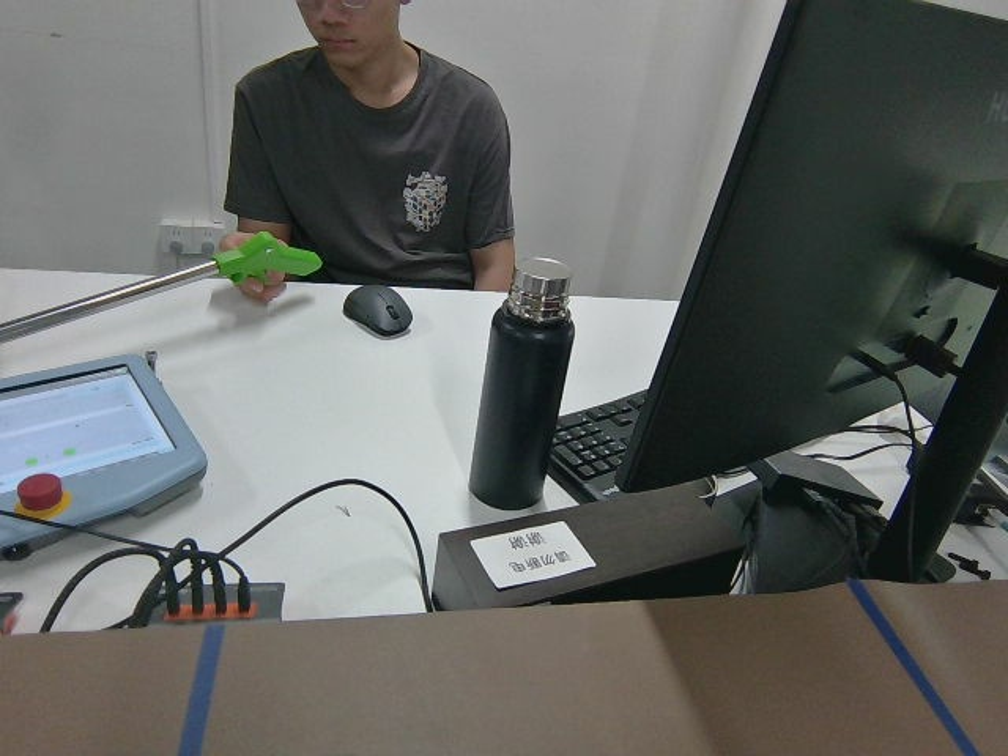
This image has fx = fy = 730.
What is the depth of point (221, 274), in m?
0.859
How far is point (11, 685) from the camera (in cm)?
34.6
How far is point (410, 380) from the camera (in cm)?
83.6
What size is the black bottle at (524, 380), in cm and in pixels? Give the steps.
Actual size ≈ 22.7 cm
Edge pixels: (505, 507), (543, 258)
Apparent size = √((543 - 505)² + (507 - 258)²) = 252 px
